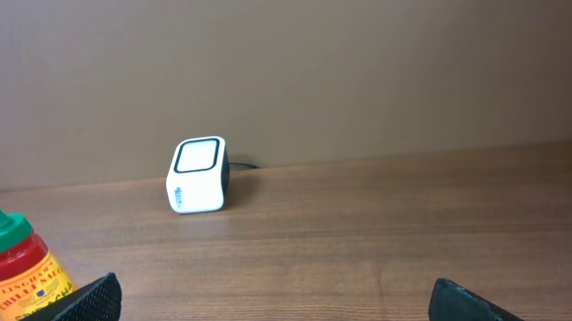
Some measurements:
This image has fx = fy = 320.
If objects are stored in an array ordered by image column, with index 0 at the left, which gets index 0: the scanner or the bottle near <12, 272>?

The bottle.

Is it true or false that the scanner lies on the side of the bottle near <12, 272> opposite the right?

False.

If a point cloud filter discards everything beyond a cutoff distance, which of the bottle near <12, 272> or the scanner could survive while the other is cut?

The bottle.

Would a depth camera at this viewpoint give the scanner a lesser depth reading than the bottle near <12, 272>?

No.

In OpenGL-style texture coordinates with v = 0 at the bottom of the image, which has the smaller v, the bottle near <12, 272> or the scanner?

The bottle.

